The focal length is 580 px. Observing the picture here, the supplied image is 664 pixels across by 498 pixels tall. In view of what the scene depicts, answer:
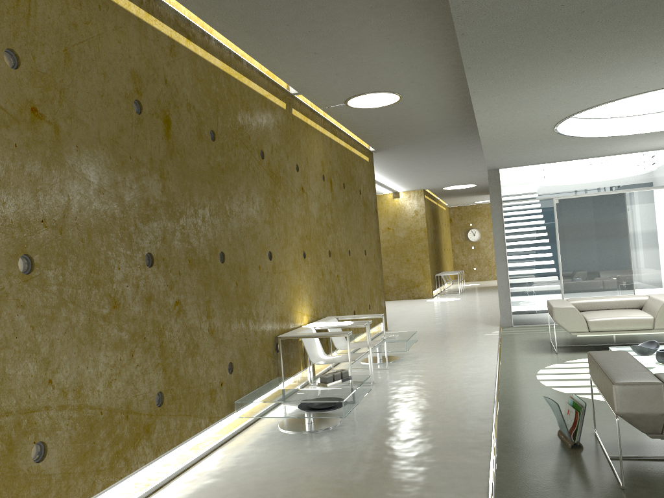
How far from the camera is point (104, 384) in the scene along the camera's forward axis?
322 centimetres

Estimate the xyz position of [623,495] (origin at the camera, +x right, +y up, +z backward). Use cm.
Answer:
(153, -129, -302)

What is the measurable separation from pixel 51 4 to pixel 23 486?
7.99 feet

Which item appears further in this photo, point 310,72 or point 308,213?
point 308,213

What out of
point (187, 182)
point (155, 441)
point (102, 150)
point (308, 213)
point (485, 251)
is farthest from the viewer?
point (485, 251)

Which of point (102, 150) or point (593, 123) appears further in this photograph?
point (593, 123)

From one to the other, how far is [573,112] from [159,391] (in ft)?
16.2

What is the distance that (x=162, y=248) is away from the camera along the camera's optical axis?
3.88 meters

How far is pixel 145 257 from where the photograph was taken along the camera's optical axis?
3746mm

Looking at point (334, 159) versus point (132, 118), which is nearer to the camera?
point (132, 118)

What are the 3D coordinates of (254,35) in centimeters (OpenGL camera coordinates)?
(-65, 180, -485)

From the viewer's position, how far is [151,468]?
362cm

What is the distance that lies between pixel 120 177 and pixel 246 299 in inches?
72.6

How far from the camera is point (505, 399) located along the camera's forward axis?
512 cm

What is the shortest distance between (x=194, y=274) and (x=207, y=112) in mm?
1351

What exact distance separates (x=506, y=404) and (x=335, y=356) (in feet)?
5.89

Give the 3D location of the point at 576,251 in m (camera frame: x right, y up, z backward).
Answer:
(4.01, -0.04, -9.46)

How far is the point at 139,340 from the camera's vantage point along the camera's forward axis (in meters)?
3.56

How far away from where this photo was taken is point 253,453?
418cm

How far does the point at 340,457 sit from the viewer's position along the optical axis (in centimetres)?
395

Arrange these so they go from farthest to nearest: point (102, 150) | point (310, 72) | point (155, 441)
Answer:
point (310, 72)
point (155, 441)
point (102, 150)

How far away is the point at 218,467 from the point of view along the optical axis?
3.95m

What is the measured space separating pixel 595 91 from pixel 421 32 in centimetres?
170
